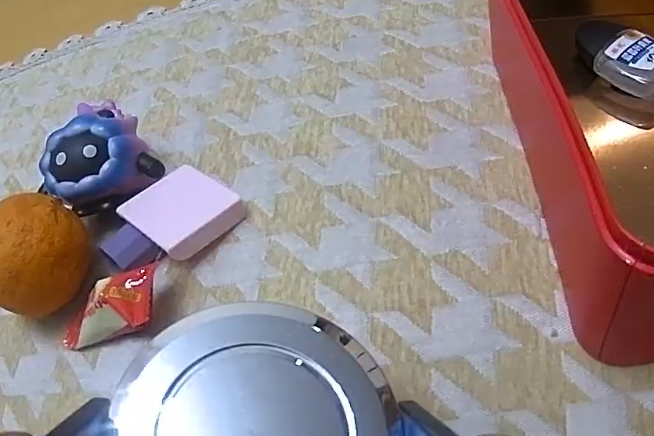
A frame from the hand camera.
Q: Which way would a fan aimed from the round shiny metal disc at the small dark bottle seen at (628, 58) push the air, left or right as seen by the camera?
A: Right
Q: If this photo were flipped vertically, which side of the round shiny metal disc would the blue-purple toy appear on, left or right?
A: Left
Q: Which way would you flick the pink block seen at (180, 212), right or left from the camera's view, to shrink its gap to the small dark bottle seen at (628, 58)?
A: Right
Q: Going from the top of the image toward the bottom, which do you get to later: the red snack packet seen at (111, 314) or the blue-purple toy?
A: The red snack packet
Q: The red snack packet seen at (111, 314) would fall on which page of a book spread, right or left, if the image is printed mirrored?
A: Right
